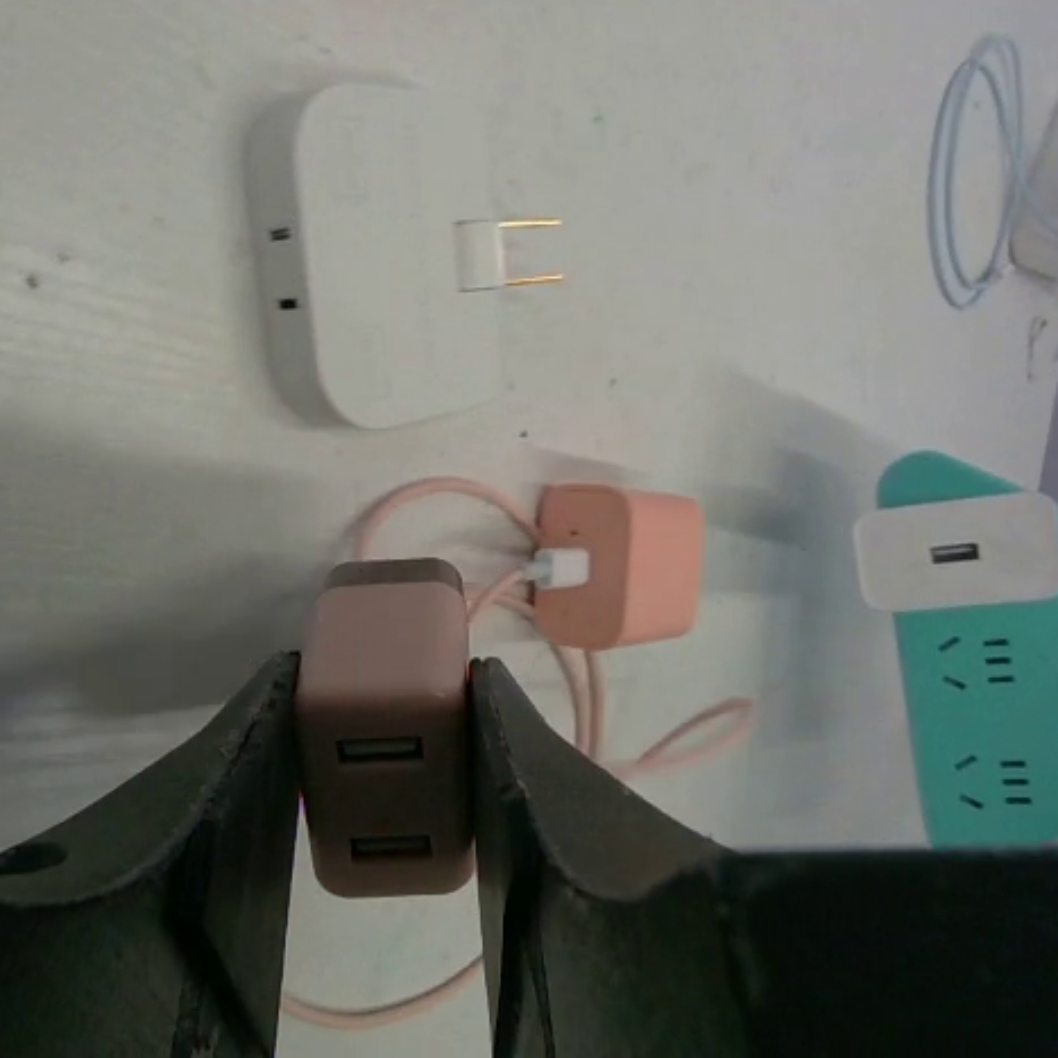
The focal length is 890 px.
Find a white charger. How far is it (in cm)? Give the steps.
Pixel: (377, 232)
Edges: (384, 87), (433, 416)
Apparent span = √((433 - 384)² + (416 - 87)²) = 333 px
Physical span ≈ 6.4 cm
Depth = focal length × physical span / apparent span = 890 × 6.4 / 333 = 17.1 cm
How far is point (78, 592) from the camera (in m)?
0.15
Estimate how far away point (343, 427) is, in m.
0.18
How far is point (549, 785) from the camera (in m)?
0.09
